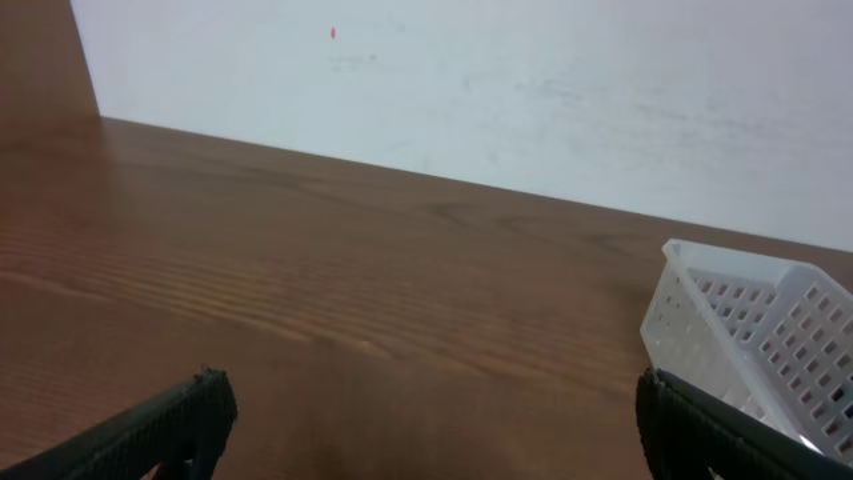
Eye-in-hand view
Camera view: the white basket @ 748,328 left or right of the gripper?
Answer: Right.
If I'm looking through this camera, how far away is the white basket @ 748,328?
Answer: 37.4 cm.
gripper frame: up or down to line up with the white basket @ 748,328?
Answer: Down.
